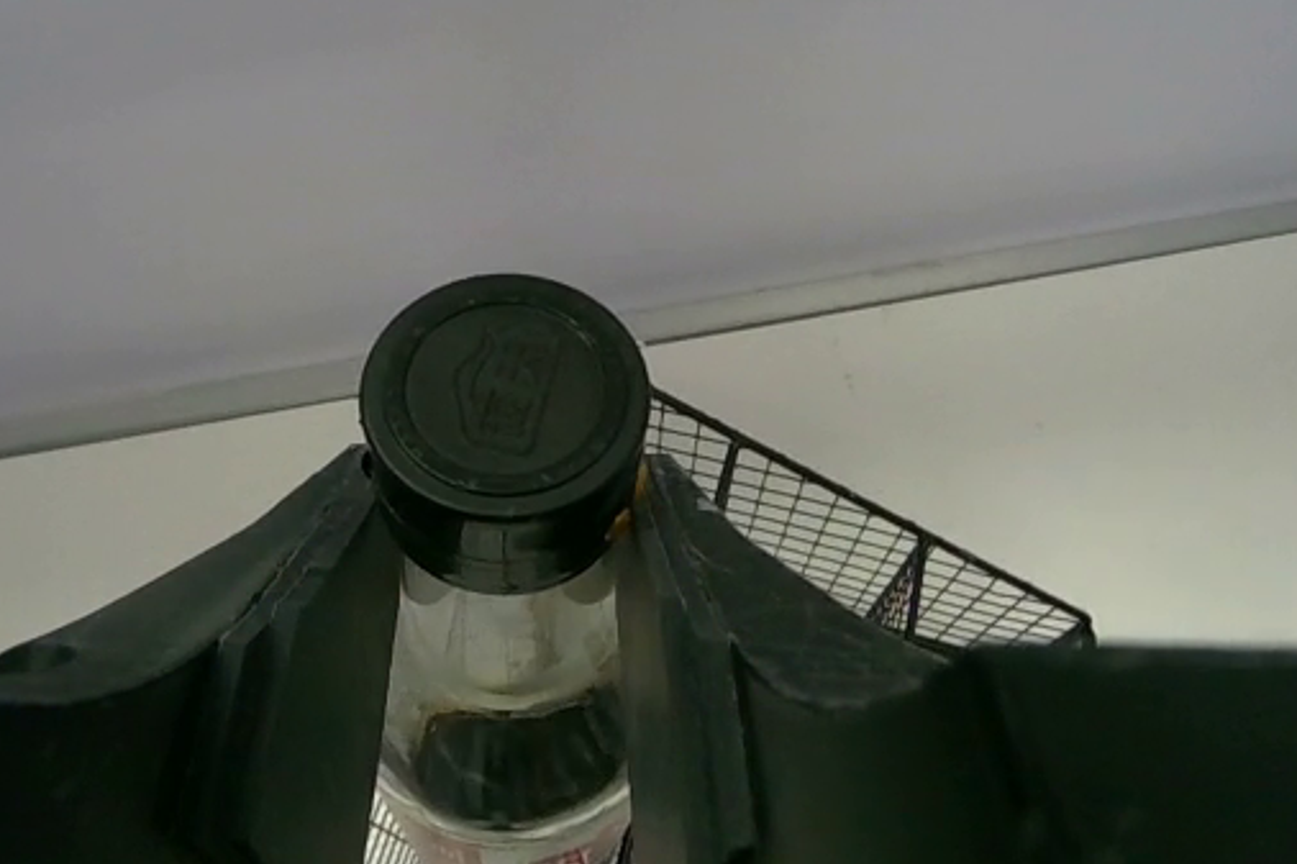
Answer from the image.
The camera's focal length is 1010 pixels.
<question>Can you measure the black cap located at (506,390) to the basket located at (903,578) (metres)?</question>
<answer>0.314 m</answer>
<question>teleop here, will the black cap fit between the pads at 0.06 m open?</question>
<answer>yes</answer>
<question>In terms of distance to the camera, which is greater: the black cap or the basket?</question>
<answer>the basket</answer>
